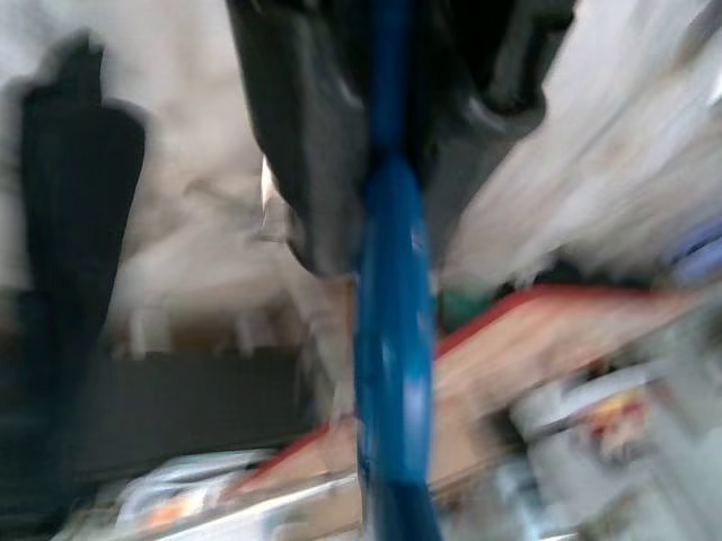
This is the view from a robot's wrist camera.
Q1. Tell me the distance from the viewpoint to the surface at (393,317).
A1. The camera is separated from the surface at (393,317) by 6.4 cm.

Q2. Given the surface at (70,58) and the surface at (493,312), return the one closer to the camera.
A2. In this photo, of the surface at (70,58) and the surface at (493,312), the one closer to the camera is the surface at (493,312).

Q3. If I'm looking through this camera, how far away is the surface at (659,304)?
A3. Looking through the camera, the surface at (659,304) is about 87.7 cm away.

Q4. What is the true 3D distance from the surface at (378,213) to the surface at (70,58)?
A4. The surface at (378,213) and the surface at (70,58) sit about 99.9 cm from each other.

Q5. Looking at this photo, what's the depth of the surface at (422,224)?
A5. The image puts the surface at (422,224) at a depth of 6.6 cm.

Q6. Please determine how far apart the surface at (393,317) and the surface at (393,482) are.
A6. The estimated distance from the surface at (393,482) to the surface at (393,317) is 2.5 cm.

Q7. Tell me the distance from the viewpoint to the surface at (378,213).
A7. The z-distance from the camera to the surface at (378,213) is 6.6 cm.

